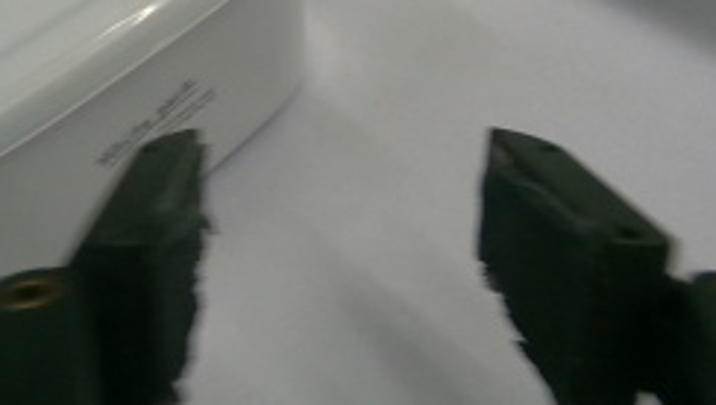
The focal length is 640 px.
So how far away from us is point x=397, y=60 in this picture (cm)? Use a full sentence.
Answer:
Along the camera's viewing axis, point x=397, y=60 is 19 cm out.
Give me the depth of point x=271, y=159. I need it in cm. Use a full sentence.
Answer:
Point x=271, y=159 appears at a camera distance of 17 cm.
I want the one farther from the camera, point x=36, y=77 or point x=262, y=394. Use a full sentence.
Answer:
Out of point x=36, y=77 and point x=262, y=394, the one further from the camera is point x=262, y=394.
Point x=271, y=209: how much farther than point x=224, y=22 (cm)? Use a full sentence.
Answer:
Relative to point x=224, y=22, point x=271, y=209 is further back by 3 cm.
